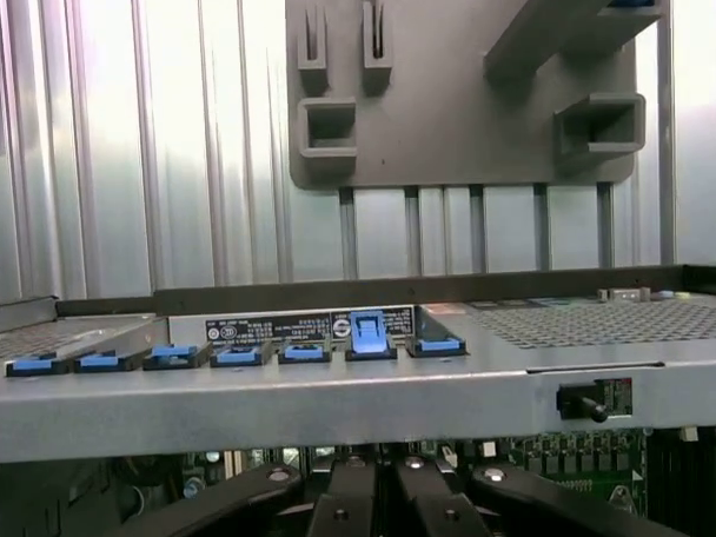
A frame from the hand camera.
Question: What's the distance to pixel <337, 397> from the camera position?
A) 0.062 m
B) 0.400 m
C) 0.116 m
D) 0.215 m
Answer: C) 0.116 m

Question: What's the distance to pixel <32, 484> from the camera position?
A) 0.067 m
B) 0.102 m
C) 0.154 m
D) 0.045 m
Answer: C) 0.154 m

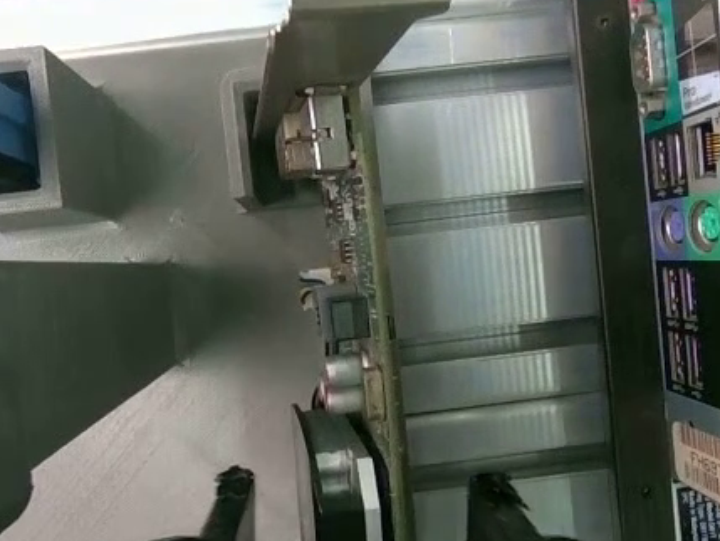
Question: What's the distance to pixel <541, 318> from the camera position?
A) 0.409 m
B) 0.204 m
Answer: B) 0.204 m

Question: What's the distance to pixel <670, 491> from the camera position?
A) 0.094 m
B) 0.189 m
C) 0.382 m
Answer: B) 0.189 m

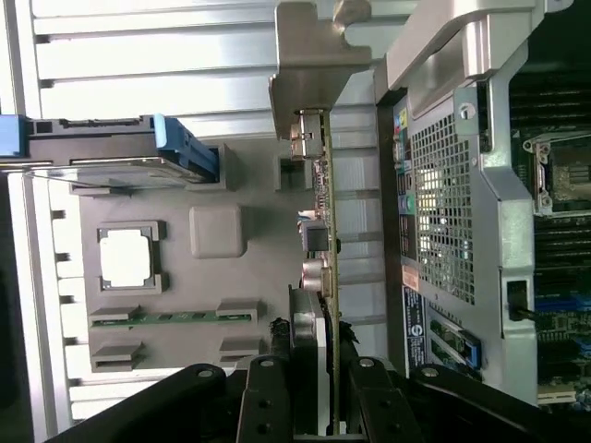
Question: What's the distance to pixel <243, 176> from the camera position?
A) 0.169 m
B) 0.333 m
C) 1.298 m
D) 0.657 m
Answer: B) 0.333 m

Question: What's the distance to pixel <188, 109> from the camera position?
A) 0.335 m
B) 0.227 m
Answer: A) 0.335 m

